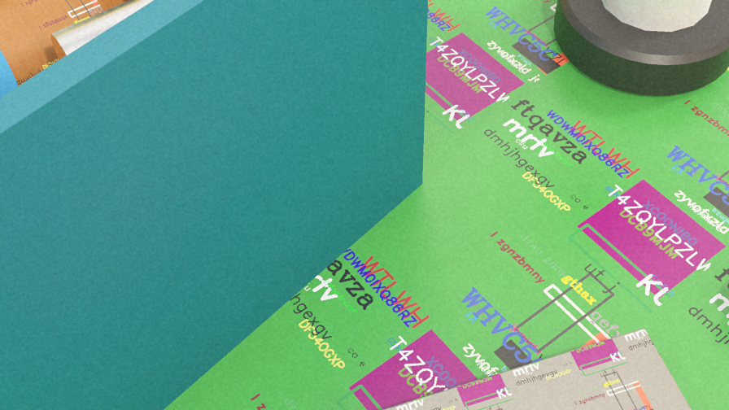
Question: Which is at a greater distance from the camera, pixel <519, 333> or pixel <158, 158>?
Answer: pixel <519, 333>

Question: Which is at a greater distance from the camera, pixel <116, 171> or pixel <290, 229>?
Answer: pixel <290, 229>

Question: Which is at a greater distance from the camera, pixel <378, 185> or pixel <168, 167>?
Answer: pixel <378, 185>

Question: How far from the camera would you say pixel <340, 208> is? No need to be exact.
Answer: about 50cm

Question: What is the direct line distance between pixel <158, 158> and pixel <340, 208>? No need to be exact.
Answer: about 15cm

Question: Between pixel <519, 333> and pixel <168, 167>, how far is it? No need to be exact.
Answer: about 22cm

